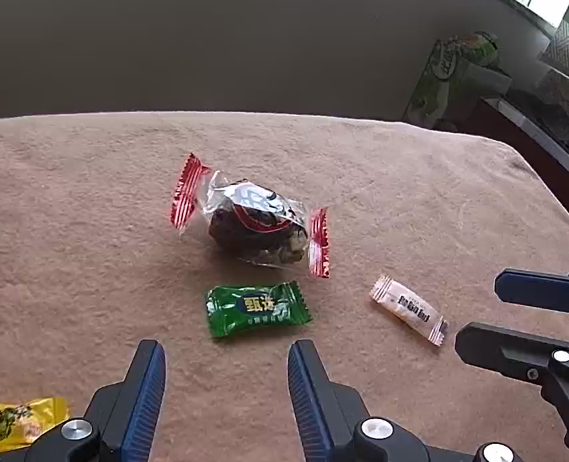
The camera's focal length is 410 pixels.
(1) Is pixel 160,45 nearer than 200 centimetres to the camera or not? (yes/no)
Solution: yes
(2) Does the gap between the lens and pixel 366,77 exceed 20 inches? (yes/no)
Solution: yes
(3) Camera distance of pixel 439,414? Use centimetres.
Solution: Around 17.8 centimetres.
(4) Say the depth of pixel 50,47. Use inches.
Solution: It's 22.0 inches away.
